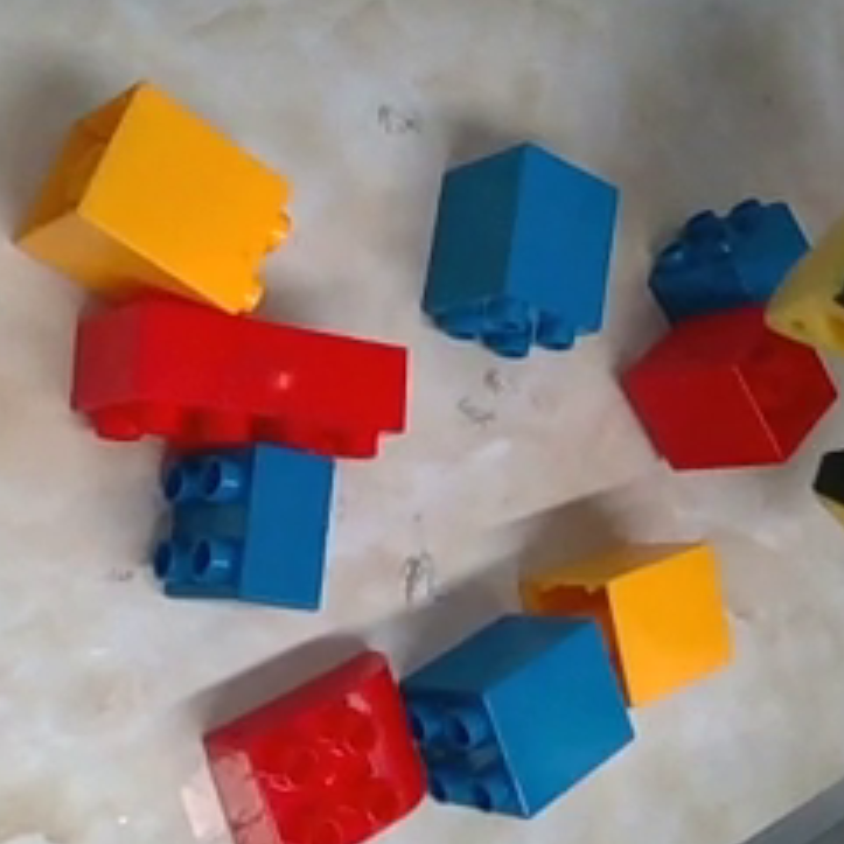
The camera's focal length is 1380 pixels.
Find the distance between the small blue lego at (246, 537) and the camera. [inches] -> 11 inches
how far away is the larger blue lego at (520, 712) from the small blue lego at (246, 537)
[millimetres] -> 80 millimetres
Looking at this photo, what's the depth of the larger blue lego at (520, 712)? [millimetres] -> 306 millimetres
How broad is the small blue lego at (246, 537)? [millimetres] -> 33 millimetres
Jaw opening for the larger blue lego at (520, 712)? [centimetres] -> 5 centimetres
